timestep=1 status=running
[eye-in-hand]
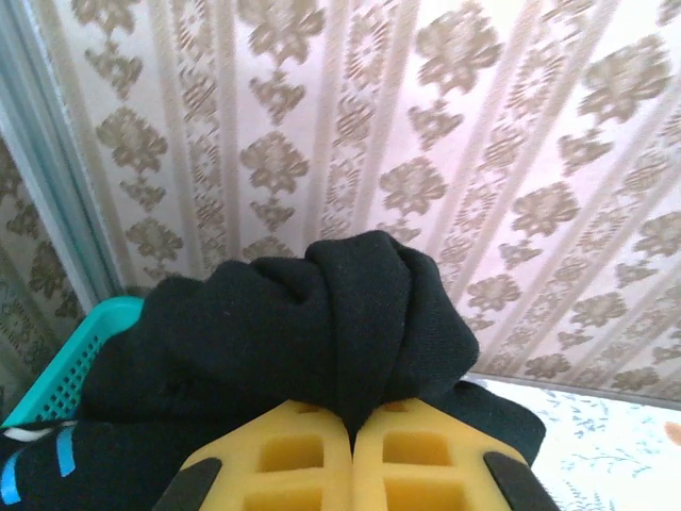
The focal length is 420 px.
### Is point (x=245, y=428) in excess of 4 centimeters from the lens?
Yes

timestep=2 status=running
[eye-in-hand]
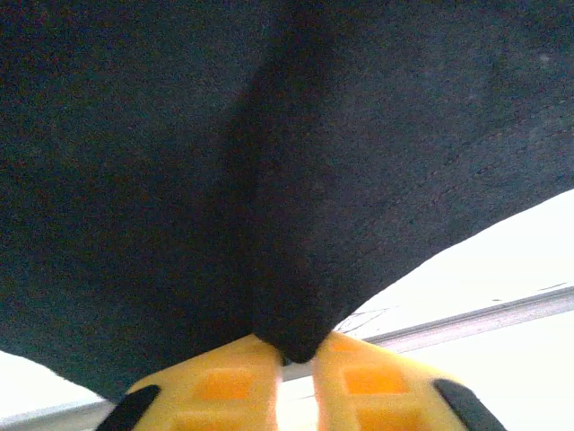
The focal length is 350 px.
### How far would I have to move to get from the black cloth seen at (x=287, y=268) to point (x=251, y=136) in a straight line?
~3.5 centimeters

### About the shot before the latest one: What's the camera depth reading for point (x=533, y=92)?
~34.9 centimeters

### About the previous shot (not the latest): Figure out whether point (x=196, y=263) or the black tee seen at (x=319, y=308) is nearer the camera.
The black tee seen at (x=319, y=308)

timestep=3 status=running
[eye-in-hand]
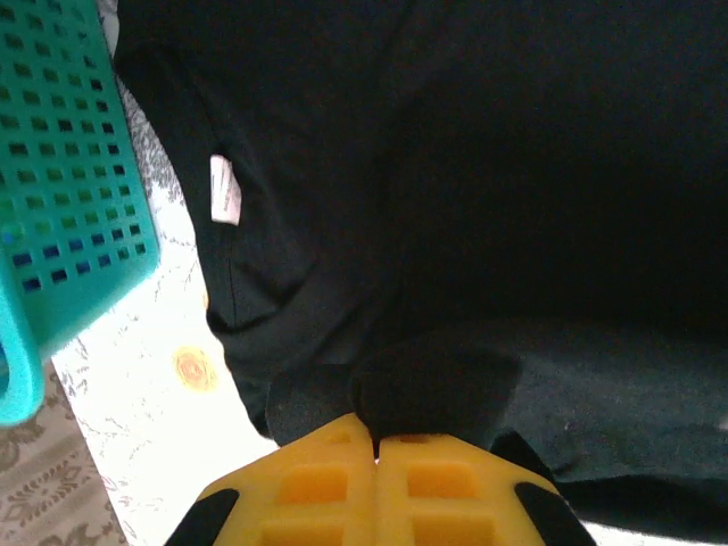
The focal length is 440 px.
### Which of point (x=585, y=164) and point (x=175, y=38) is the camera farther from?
Point (x=175, y=38)

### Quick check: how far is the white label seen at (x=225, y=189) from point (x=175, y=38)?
~7.5 centimeters

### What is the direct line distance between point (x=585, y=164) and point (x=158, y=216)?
~22.4 centimeters

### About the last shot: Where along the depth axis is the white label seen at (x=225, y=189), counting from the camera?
~22.5 centimeters

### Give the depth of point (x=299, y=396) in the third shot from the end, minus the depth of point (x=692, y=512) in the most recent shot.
-10.2 centimeters

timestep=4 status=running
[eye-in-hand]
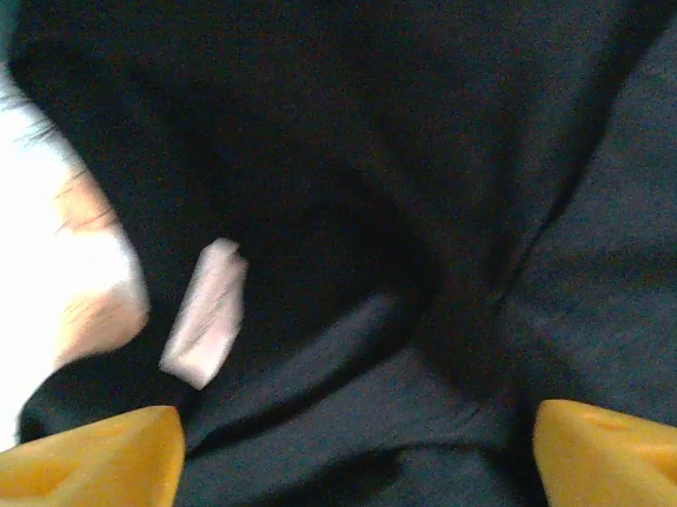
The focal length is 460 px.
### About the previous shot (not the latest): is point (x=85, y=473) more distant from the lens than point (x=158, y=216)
Yes

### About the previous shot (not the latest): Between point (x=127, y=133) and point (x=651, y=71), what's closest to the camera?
Point (x=651, y=71)

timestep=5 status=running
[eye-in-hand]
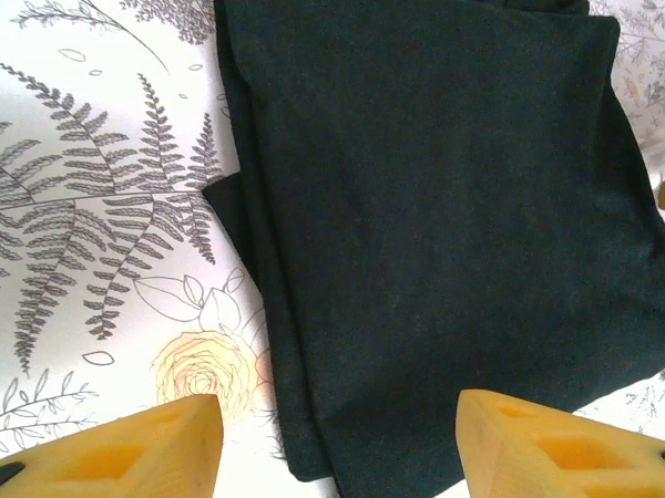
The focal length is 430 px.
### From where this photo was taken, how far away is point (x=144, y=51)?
~16.9 centimeters

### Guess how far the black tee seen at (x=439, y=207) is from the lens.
~20.6 centimeters

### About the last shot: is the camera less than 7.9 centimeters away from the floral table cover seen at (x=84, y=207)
No

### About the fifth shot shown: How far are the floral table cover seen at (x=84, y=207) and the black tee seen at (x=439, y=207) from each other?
~14.9 centimeters

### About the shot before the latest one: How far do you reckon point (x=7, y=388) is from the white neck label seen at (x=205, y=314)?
~6.7 centimeters

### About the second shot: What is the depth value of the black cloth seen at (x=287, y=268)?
~9.3 centimeters

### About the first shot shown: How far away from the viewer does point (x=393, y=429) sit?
~7.1 centimeters

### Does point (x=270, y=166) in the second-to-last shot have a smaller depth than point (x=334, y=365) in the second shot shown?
No

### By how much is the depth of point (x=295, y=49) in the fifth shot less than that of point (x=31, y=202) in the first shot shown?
21.7 centimeters

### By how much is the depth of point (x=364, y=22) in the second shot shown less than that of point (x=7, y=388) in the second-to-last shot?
6.3 centimeters

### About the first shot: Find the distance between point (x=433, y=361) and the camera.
~8.4 centimeters

